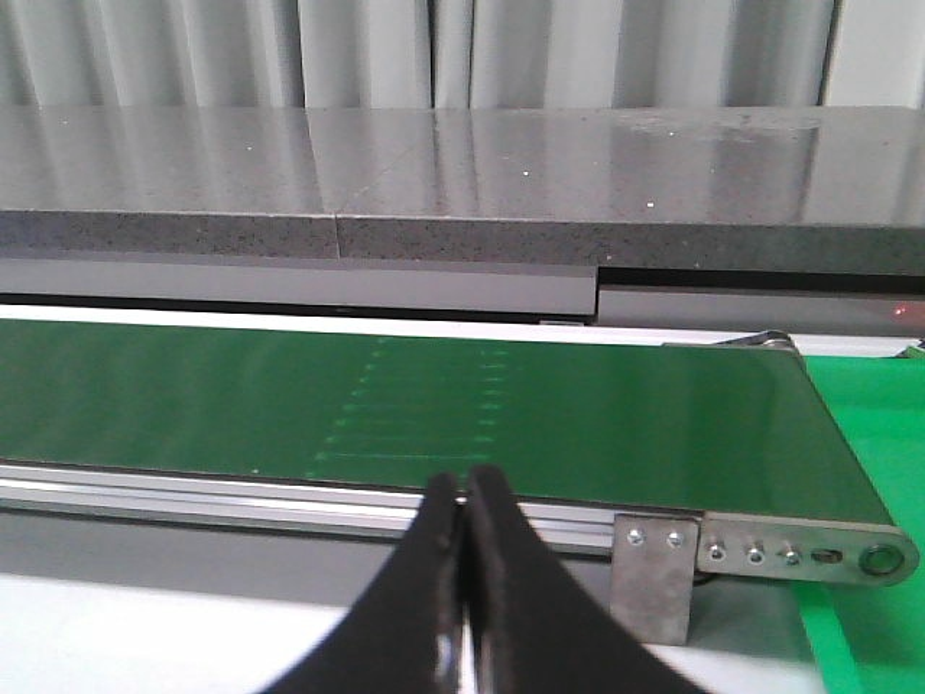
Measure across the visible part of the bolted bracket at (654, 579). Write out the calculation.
True size ≈ 3.4 cm
Endpoints: (611, 574), (692, 584)
Size in the image = √((692 − 611)² + (584 − 574)²) = 82 px
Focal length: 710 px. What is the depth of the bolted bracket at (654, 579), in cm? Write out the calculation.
Depth = focal length × true size ÷ size in the image = 710 × 3.4 ÷ 82 = 29.4 cm
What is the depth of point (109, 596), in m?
0.354
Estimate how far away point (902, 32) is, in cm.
102.4
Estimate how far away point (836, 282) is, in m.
0.582
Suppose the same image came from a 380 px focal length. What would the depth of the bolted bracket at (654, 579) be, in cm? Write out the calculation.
Depth = focal length × true size ÷ size in the image = 380 × 3.4 ÷ 82 = 15.8 cm
